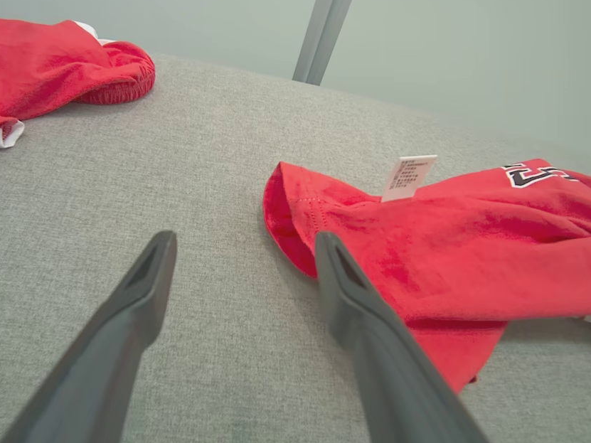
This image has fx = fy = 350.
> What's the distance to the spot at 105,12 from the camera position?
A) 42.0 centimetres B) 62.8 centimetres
B) 62.8 centimetres
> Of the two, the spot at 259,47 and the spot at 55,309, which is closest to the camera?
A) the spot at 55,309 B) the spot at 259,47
A) the spot at 55,309
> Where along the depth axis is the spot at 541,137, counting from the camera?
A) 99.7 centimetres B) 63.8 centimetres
A) 99.7 centimetres
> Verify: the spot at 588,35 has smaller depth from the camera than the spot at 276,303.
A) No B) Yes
A) No
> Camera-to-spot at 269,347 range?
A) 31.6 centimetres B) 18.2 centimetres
B) 18.2 centimetres
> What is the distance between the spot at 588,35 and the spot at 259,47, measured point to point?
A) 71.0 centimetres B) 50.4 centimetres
A) 71.0 centimetres
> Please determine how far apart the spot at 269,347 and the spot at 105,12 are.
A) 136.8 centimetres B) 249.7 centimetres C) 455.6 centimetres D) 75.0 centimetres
D) 75.0 centimetres
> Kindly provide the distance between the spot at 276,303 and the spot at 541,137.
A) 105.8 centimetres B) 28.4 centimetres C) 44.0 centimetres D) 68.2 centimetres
A) 105.8 centimetres
